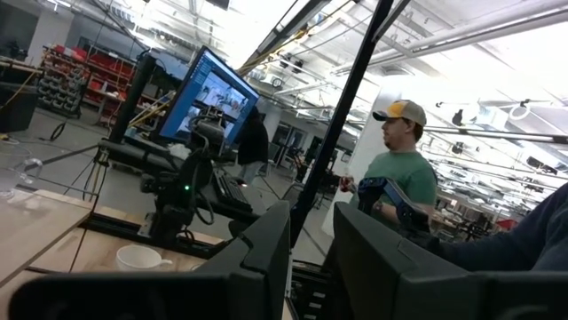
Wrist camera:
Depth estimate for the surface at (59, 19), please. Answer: approximately 360.1 centimetres
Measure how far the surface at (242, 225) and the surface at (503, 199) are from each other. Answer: approximately 450.0 centimetres
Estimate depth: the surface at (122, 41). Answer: approximately 387.2 centimetres
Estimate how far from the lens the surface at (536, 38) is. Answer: approximately 232.0 centimetres
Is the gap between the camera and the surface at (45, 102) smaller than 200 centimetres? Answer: no
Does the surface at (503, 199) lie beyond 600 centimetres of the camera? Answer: no
